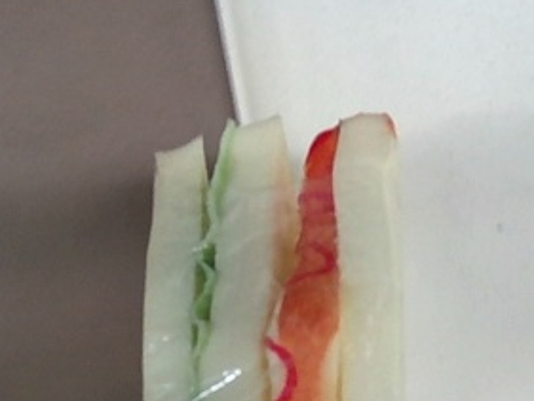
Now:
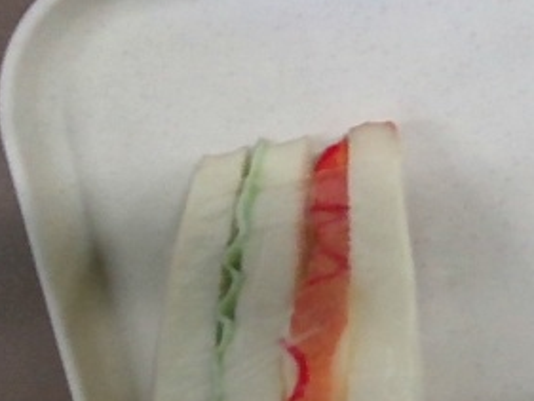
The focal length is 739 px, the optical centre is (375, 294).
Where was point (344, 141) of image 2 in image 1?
moved
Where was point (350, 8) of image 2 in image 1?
out of view
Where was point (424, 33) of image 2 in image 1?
out of view
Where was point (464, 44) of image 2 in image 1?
out of view
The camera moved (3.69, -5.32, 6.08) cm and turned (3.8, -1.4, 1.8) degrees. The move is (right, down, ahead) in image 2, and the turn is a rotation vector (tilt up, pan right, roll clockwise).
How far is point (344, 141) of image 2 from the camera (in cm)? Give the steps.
Match in image 1: it moved, so can't triangulate
Depth ≈ 17.1 cm
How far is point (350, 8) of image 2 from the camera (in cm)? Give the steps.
Match in image 1: out of view, so can't triangulate
Depth ≈ 17.2 cm
